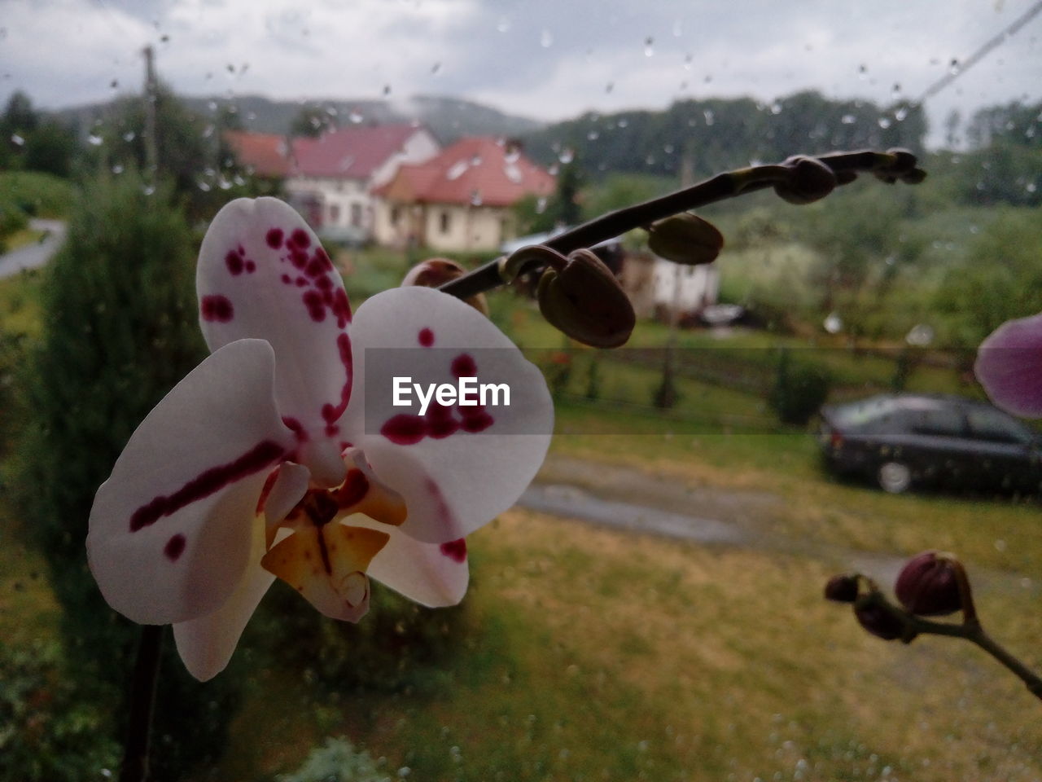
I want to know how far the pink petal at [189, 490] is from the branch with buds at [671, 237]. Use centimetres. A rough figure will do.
about 11 cm
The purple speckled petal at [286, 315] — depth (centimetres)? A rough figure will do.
about 18 cm
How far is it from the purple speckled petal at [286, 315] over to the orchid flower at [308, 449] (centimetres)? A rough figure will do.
about 3 cm
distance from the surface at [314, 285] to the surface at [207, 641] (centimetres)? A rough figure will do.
about 7 cm
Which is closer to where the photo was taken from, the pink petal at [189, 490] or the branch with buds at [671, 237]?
the pink petal
